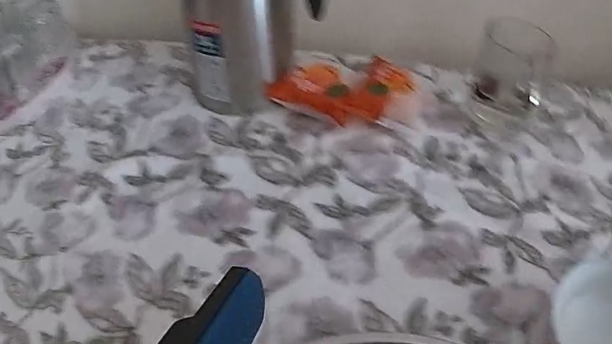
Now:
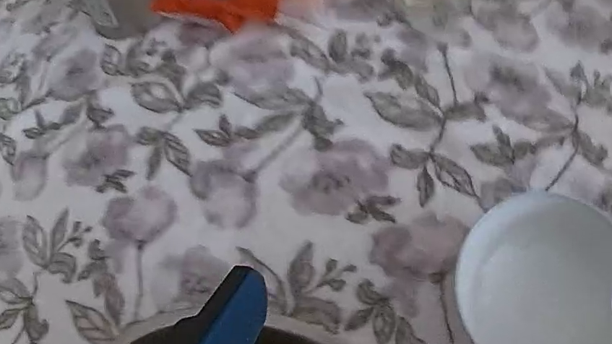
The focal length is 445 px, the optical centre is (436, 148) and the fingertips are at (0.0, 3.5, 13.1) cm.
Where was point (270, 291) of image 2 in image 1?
[391, 334]
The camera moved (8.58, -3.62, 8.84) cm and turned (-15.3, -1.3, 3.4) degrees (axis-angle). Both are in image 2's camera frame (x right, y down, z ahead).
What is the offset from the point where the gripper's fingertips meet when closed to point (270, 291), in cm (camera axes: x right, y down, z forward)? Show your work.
In image 1: (391, 334)
Lens distortion: too large to triangulate
Depth ≈ 26.3 cm
Right of the camera ≈ -10.7 cm
Down from the camera ≈ 9.3 cm
From the fingertips = (right, down, depth) - fingertips = (-10.7, 9.3, 26.3) - (0.0, 3.5, 13.1) = (-10.7, 5.8, 13.2) cm
Would closing now pinch that exact spot? no
